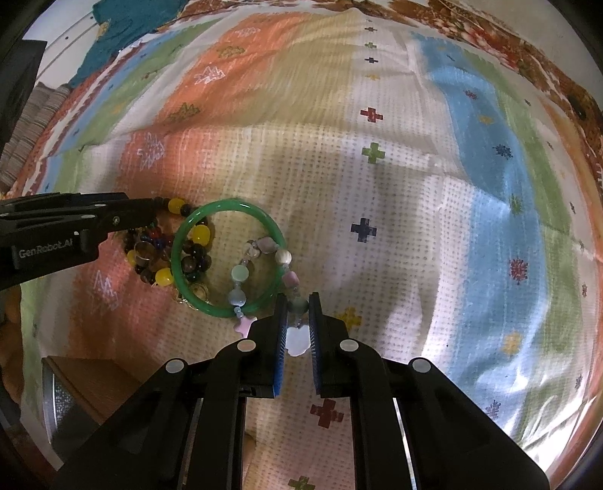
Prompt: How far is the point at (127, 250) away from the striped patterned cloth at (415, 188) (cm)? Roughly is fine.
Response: Around 22 cm

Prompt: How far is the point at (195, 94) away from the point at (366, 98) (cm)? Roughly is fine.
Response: Around 18 cm

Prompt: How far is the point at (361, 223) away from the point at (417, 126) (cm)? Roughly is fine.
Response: Around 11 cm

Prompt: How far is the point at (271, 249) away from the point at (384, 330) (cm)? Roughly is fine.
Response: Around 8 cm

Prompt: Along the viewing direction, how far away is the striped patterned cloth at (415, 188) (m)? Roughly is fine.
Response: Around 0.14 m

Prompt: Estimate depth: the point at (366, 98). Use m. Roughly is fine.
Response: Around 0.18 m

